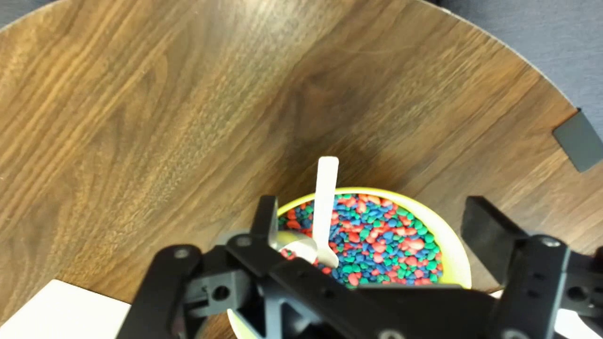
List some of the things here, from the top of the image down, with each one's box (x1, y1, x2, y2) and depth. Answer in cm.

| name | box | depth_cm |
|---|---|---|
| dark gray square | [553, 110, 603, 172] | 28.1 |
| white spoon | [312, 156, 339, 268] | 19.5 |
| yellow bowl | [228, 187, 471, 339] | 25.2 |
| colorful pebble | [278, 194, 442, 288] | 26.7 |
| white paper | [0, 280, 130, 339] | 29.1 |

